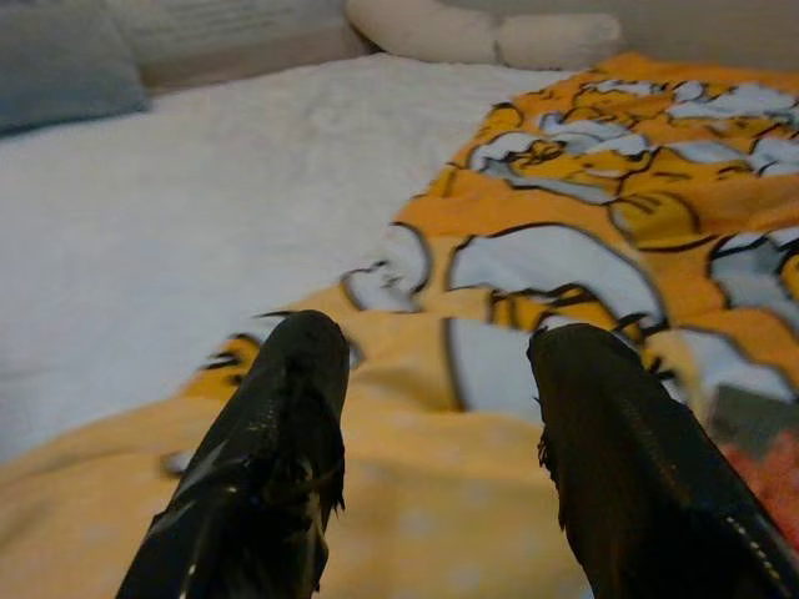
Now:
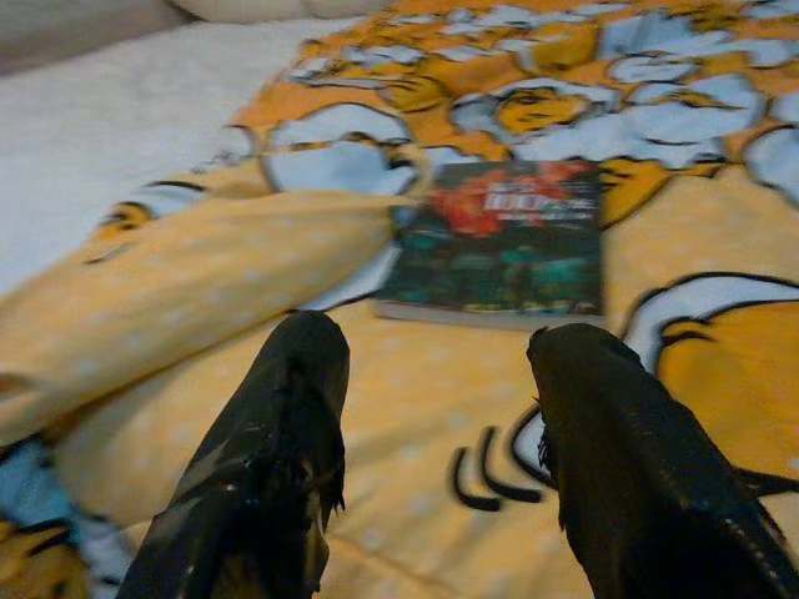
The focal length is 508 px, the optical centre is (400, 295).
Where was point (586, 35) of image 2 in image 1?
out of view
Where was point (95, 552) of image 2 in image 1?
out of view
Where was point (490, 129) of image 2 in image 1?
[781, 308]
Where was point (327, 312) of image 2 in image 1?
out of view
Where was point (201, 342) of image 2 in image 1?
out of view
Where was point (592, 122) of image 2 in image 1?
out of view
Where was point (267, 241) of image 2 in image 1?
[442, 534]
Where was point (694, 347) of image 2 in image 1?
out of view
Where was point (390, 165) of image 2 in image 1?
hidden
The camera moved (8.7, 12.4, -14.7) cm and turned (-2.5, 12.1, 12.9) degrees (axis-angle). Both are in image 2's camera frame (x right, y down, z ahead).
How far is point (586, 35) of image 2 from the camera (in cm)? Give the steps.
Same point in image 1: out of view, so can't triangulate
Depth: about 72.9 cm
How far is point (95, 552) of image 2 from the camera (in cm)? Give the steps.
Same point in image 1: out of view, so can't triangulate
Depth: about 32.0 cm
